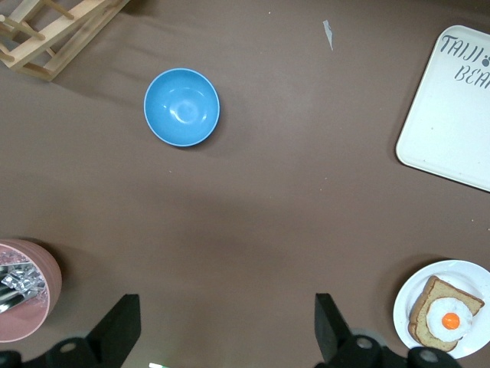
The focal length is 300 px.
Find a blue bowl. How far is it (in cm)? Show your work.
Location: (181, 97)
Edges: (181, 68), (181, 146)
Size in the image = 146 - 68 = 78 px
Real size ≈ 13.5 cm
Distance = focal length × real size / size in the image = 300 × 13.5 / 78 = 51.9 cm
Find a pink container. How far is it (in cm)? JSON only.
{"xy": [19, 322], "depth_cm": 58.6}
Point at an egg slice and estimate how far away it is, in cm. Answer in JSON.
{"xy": [449, 317], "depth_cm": 58.0}
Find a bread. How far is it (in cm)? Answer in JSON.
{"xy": [436, 289], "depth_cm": 57.5}
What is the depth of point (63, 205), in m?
0.60
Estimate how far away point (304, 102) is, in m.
0.56
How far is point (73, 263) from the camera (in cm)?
62.3
